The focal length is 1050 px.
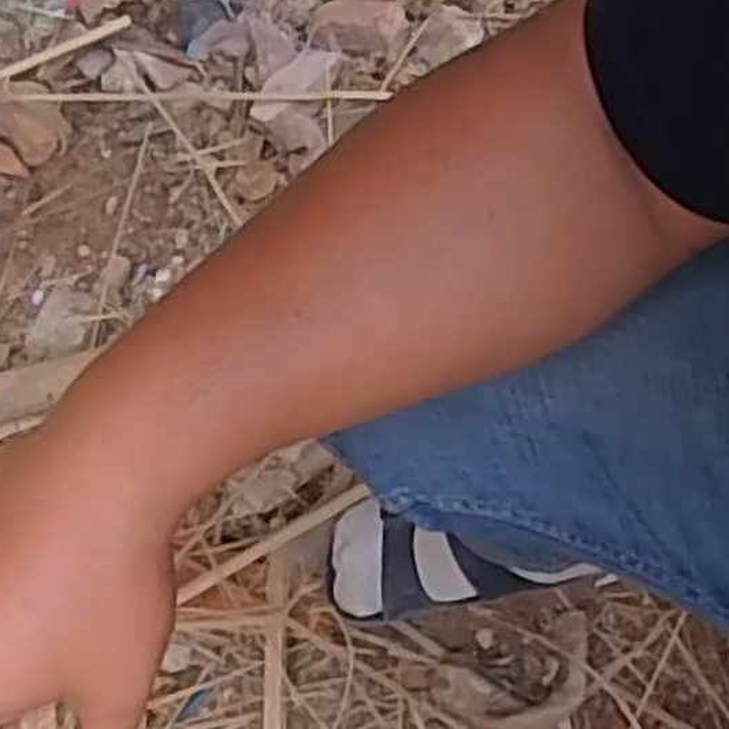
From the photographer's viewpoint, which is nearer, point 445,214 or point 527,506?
point 445,214

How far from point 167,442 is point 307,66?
2.323ft

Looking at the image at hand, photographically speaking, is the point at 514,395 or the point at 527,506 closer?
the point at 514,395

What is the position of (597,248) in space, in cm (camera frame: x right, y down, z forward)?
(8.0, -4.0, 35.4)

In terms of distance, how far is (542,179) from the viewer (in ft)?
1.107

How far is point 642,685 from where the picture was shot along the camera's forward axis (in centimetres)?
76.7

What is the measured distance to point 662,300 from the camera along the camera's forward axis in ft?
1.352

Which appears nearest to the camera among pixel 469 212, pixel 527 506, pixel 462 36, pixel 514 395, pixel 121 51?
pixel 469 212

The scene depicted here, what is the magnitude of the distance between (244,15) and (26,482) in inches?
31.18

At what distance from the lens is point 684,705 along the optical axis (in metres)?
0.765

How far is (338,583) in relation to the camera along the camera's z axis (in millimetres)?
813

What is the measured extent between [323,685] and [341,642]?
1.33 inches

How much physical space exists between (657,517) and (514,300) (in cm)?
15.0

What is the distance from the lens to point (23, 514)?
33.9 cm

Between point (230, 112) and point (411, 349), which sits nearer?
point (411, 349)

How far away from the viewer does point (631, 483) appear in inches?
17.32

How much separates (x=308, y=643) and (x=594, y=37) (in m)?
0.589

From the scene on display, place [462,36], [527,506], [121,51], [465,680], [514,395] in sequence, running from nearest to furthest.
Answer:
1. [514,395]
2. [527,506]
3. [465,680]
4. [462,36]
5. [121,51]

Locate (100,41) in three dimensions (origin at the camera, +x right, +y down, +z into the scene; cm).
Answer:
(-26.3, -32.4, 105.6)

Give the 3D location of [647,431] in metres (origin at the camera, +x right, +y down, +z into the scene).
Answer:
(0.118, 0.028, 0.429)

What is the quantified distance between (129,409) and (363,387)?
75mm

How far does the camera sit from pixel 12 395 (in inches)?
34.57

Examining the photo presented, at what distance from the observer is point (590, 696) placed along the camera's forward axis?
0.774m
